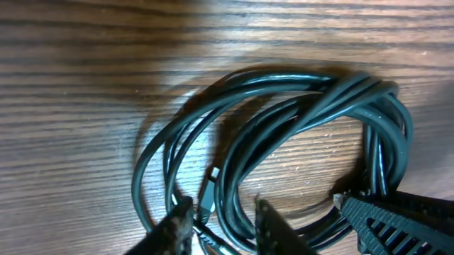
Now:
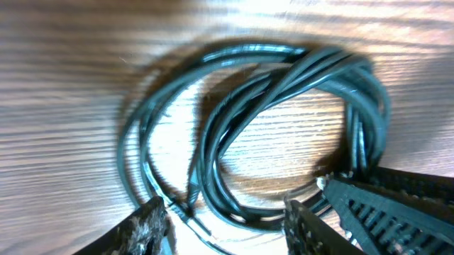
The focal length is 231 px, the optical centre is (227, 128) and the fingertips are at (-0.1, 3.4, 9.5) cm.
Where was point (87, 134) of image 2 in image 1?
[98, 163]
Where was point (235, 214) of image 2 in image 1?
[251, 238]
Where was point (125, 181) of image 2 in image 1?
[140, 206]
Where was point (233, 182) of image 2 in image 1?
[244, 204]
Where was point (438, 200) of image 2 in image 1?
out of view
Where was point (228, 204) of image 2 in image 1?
[245, 228]
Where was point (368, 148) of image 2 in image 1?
[387, 170]
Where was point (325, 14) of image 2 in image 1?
[344, 41]
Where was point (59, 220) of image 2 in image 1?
[65, 247]
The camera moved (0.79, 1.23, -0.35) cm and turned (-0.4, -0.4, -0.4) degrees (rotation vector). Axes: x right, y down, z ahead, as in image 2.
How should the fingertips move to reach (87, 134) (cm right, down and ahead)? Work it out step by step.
Match in image 1: (98, 163)
Lens distortion: small
Corrected for the turn = (98, 163) rotated by (0.4, 0.4, 0.4) degrees = (100, 160)
Shift in y = 160 − 134 = 26 px
Pixels from centre = 160 − 128 = 32 px
Depth = (focal length × move down − pixels from centre × move ahead) ÷ shift = (231 × 1.23 − 32 × (-0.35)) ÷ 26 = (284.13 − (-11.2)) ÷ 26 = 295.33 ÷ 26 = 11.4 cm
Right of the camera = (x − centre x) × depth ÷ focal length = (87 − 227) × 11.4 ÷ 231 = -6.9 cm
Down from the camera = (y − centre y) × depth ÷ focal length = (134 − 128) × 11.4 ÷ 231 = 0.3 cm
Offset = (right, down, depth) − fingertips = (-6.9, 0.3, 11.4) − (-0.1, 3.4, 9.5) = (-6.8, -3.1, 1.9) cm
Would closing now pinch that exact spot? no
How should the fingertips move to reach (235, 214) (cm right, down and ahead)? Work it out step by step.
Match in image 1: (251, 238)
Lens distortion: small
Corrected for the turn = (251, 238) rotated by (0.4, 0.4, 0.4) degrees = (252, 236)
Shift in y = 236 − 214 = 22 px
Pixels from centre = 236 − 128 = 108 px
Depth = (focal length × move down − pixels from centre × move ahead) ÷ shift = (231 × 1.23 − 108 × (-0.35)) ÷ 22 = (284.13 − (-37.8)) ÷ 22 = 321.93 ÷ 22 = 14.6 cm
Right of the camera = (x − centre x) × depth ÷ focal length = (235 − 227) × 14.6 ÷ 231 = 0.5 cm
Down from the camera = (y − centre y) × depth ÷ focal length = (214 − 128) × 14.6 ÷ 231 = 5.4 cm
Offset = (right, down, depth) − fingertips = (0.5, 5.4, 14.6) − (-0.1, 3.4, 9.5) = (0.6, 2.0, 5.1) cm
Would closing now pinch that exact spot? no
